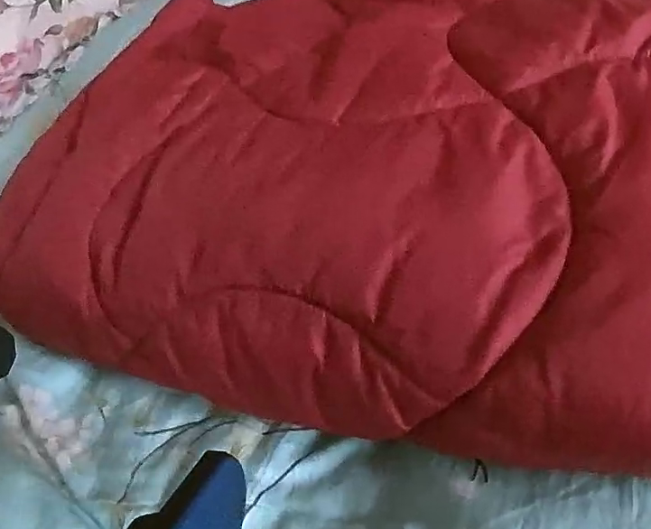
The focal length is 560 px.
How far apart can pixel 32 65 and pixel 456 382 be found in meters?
0.70

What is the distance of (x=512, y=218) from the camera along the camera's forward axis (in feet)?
0.56

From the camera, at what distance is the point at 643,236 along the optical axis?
6.00 inches

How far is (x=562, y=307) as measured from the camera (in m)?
0.15

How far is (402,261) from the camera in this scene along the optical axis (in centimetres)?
17.5

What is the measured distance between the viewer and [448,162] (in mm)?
190

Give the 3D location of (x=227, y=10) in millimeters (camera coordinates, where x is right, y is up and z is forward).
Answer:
(-75, 174, 355)

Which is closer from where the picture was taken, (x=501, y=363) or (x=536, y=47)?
(x=501, y=363)

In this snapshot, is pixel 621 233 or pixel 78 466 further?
pixel 78 466

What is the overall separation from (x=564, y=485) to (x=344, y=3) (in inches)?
11.93

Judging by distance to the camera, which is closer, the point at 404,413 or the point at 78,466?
the point at 404,413

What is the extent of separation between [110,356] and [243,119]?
0.408ft

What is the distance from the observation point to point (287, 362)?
0.634 feet

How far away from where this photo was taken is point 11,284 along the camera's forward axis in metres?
0.27

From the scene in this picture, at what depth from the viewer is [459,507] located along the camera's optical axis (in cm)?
18.9

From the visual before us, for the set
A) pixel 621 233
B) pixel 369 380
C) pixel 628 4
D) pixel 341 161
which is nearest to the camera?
pixel 621 233

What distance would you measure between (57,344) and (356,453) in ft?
0.56

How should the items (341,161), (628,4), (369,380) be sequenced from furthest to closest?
(628,4) > (341,161) > (369,380)

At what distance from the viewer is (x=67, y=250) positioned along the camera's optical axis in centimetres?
24.8

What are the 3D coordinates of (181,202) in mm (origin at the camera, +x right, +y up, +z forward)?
(-60, 25, 224)

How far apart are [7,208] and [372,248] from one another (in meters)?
0.24

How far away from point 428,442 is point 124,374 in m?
0.18

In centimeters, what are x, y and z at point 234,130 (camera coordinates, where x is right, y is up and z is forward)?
(-4.2, 5.9, 24.0)
